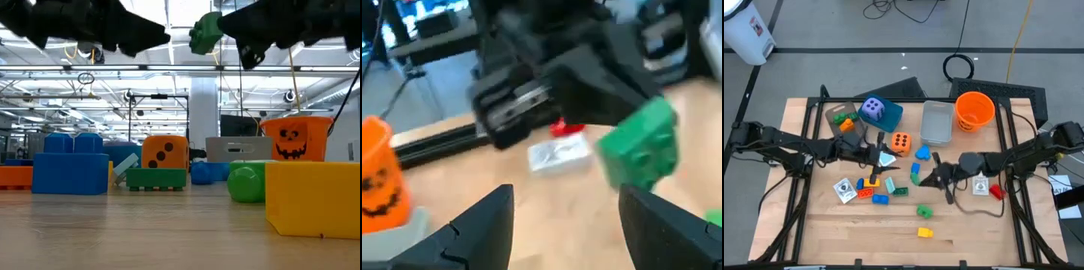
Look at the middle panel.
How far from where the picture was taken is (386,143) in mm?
414

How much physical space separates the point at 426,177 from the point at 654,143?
0.476 m

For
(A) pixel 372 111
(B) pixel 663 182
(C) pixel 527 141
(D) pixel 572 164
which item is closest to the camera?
(B) pixel 663 182

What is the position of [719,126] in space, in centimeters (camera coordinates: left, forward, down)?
(-26.3, 46.6, -1.2)

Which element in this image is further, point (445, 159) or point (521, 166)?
point (445, 159)

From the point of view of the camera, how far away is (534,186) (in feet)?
1.488

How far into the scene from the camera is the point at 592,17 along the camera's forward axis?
22.8 cm

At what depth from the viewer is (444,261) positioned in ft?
0.188

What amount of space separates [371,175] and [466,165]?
0.180 m

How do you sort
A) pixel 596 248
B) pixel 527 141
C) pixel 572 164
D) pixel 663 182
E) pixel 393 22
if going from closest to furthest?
pixel 596 248 < pixel 663 182 < pixel 572 164 < pixel 527 141 < pixel 393 22

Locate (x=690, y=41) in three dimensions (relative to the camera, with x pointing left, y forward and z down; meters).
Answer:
(-0.270, 0.574, -0.171)

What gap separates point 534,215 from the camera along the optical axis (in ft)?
1.334

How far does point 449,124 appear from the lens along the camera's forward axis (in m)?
0.680

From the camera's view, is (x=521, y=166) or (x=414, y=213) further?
(x=521, y=166)

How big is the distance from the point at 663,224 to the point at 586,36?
168 mm

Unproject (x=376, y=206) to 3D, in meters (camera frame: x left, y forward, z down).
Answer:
(0.217, 0.403, 0.095)

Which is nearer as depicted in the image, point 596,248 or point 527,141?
point 596,248

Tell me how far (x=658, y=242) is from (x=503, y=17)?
9.73 inches

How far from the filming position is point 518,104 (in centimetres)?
21.9

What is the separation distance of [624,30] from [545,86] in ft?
0.213

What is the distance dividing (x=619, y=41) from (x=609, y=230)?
0.229 metres

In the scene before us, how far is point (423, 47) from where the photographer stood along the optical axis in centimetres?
89.4

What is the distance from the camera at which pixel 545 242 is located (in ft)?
1.195
